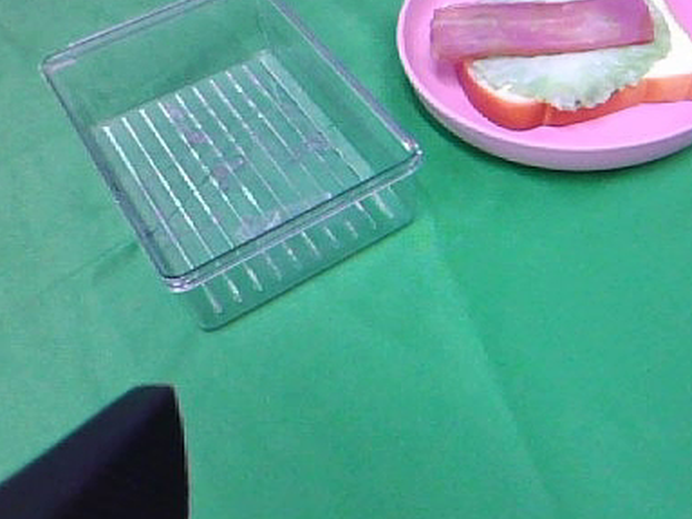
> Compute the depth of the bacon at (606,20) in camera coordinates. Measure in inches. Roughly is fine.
20 in.
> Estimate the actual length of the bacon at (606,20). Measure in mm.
126 mm.
